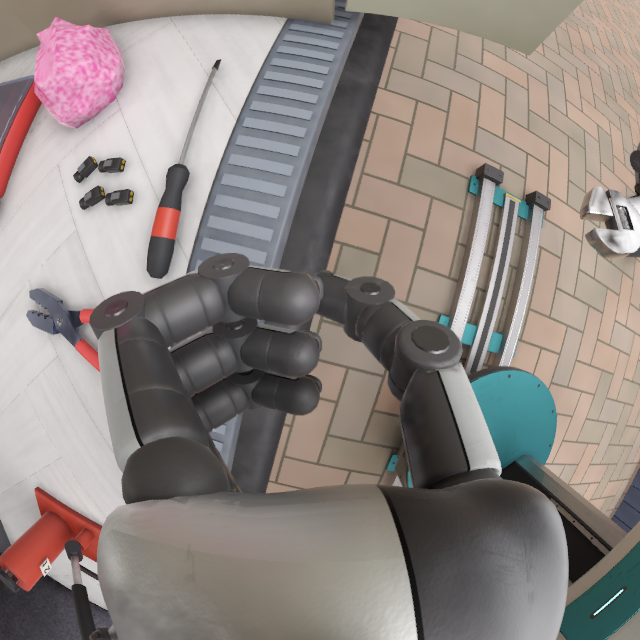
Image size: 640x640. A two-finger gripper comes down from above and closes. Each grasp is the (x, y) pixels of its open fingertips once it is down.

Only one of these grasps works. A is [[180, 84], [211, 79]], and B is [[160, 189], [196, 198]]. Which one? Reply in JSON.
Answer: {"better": "B", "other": "finger_hits_object"}

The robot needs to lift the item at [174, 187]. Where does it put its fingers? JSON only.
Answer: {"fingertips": [[175, 156], [198, 157]]}

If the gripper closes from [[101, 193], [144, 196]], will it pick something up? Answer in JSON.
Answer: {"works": false, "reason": "blocked"}

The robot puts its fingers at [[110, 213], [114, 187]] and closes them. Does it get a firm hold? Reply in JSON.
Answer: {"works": true}

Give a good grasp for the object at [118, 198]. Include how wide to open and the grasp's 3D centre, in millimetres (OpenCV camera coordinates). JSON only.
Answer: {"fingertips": [[119, 215], [123, 184]], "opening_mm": 38, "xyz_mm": [-229, -138, 285]}

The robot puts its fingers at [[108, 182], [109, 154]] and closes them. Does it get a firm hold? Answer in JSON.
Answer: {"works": true}

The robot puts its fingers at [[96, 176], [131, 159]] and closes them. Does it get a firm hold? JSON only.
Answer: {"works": true}

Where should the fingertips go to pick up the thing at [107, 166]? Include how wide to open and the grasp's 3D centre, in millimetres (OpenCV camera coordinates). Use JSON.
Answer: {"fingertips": [[110, 181], [116, 153]], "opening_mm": 38, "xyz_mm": [-247, -183, 280]}

